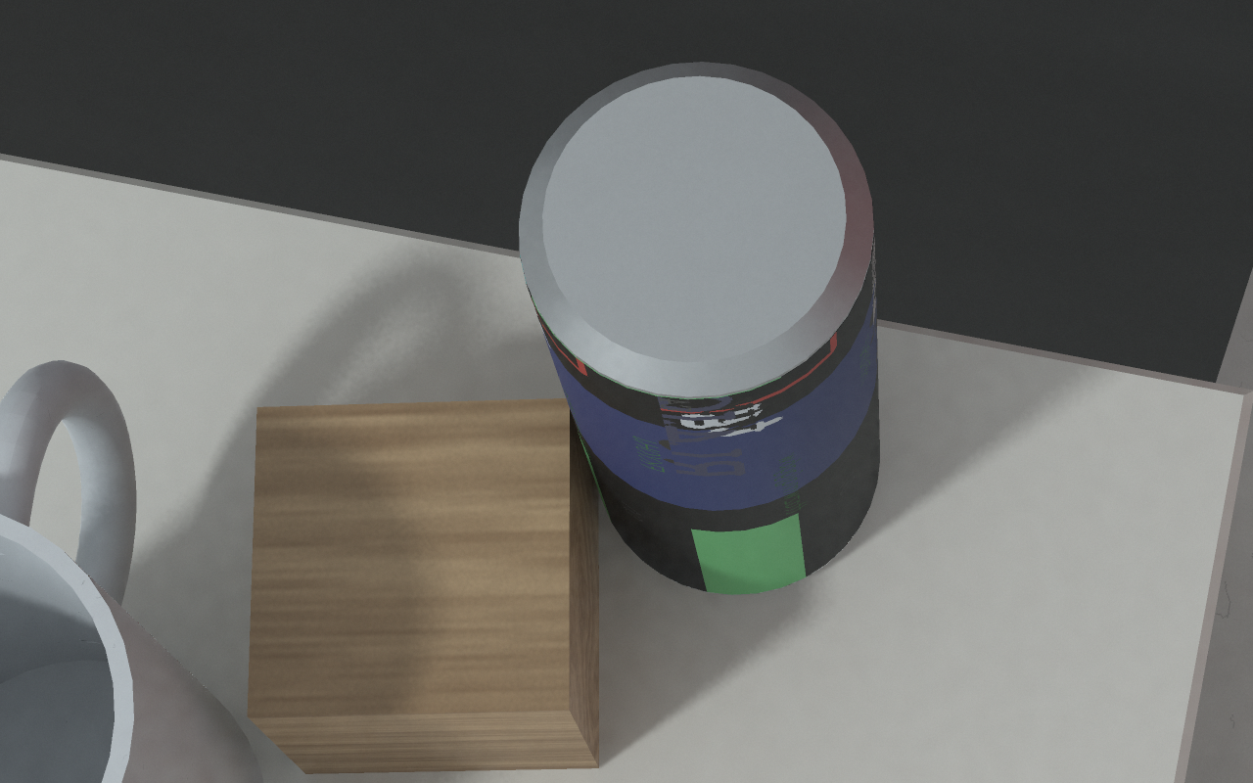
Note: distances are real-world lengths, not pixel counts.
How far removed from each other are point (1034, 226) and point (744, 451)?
469mm

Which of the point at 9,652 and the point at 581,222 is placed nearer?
the point at 581,222

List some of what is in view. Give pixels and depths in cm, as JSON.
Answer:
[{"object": "cube", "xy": [425, 587], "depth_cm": 53.3}]

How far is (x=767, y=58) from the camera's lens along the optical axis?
0.865m

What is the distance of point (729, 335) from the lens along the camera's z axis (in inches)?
18.04

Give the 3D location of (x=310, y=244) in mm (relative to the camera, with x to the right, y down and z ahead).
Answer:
(-61, -29, 612)

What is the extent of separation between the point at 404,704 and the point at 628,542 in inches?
2.68

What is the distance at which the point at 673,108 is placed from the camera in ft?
1.540

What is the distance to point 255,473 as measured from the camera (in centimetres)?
54.2

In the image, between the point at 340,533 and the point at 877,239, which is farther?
the point at 877,239

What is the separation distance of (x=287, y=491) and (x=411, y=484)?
2.2 centimetres

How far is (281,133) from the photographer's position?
1.018 meters

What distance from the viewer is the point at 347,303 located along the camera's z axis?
23.92 inches

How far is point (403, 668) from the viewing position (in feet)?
1.737

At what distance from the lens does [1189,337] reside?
100.8 cm

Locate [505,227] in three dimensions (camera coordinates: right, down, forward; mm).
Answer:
(-41, -55, 1059)

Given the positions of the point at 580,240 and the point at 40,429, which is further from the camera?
the point at 40,429

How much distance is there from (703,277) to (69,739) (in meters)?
0.186
